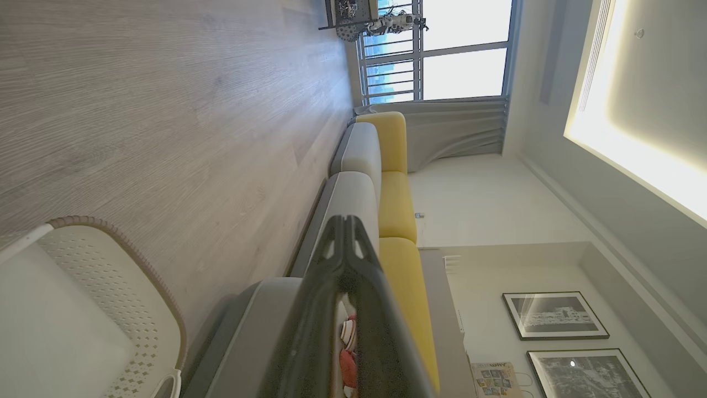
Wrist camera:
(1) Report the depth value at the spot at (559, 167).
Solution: about 3.04m
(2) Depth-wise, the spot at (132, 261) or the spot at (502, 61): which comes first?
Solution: the spot at (132, 261)
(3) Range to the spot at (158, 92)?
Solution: about 0.58m
